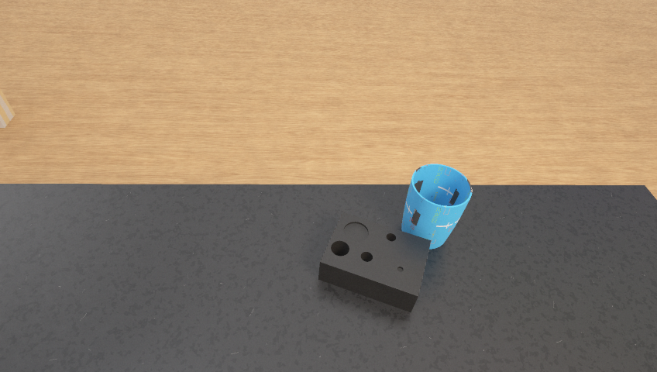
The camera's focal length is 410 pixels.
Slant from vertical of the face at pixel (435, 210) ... 1°
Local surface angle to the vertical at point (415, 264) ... 90°
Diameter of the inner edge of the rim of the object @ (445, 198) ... 9 cm
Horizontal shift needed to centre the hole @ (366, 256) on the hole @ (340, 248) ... 4 cm
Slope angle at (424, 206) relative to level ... 89°
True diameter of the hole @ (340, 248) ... 3 cm
